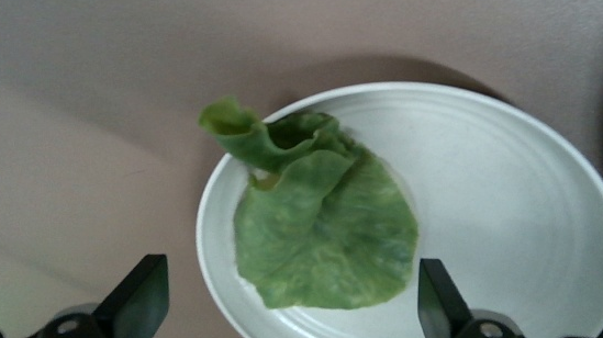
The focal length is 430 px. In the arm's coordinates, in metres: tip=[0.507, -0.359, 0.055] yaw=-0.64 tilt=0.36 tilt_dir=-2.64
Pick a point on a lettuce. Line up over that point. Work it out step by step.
Lettuce: pixel (323, 228)
Spot straight below the gripper: (311, 217)
Gap right in the image ≈ 0.003 m
Gap up in the image ≈ -0.014 m
Image right, in the arm's axes = (cos(yaw), sin(yaw)) = (cos(-0.64), sin(-0.64)) = (0.802, -0.597)
Image up, in the arm's axes = (-sin(yaw), cos(yaw)) = (0.597, 0.802)
Move = gap right × image right + gap up × image up = 0.003 × (0.802, -0.597) + (-0.014) × (0.597, 0.802) = (-0.006, -0.013) m
New position = tip + move = (0.507, -0.359) + (-0.006, -0.013) = (0.501, -0.372) m
Length of the move = √((-0.006)² + (-0.013)²) = 0.014 m
Lined up before the move (within 0.02 m)? 0.014 < 0.02, so yes
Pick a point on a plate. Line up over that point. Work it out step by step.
Plate: pixel (515, 201)
Spot straight below the gripper: (311, 217)
Gap right in the image ≈ 0.094 m
Gap up in the image ≈ 0.006 m
Image right, in the arm's axes = (cos(yaw), sin(yaw)) = (cos(-0.64), sin(-0.64)) = (0.802, -0.597)
Image up, in the arm's axes = (-sin(yaw), cos(yaw)) = (0.597, 0.802)
Move = gap right × image right + gap up × image up = 0.094 × (0.802, -0.597) + 0.006 × (0.597, 0.802) = (0.079, -0.051) m
New position = tip + move = (0.507, -0.359) + (0.079, -0.051) = (0.586, -0.410) m
Length of the move = √(0.079² + (-0.051)²) = 0.094 m
Lined up before the move (within 0.02 m)? 0.094 ≥ 0.02, so no
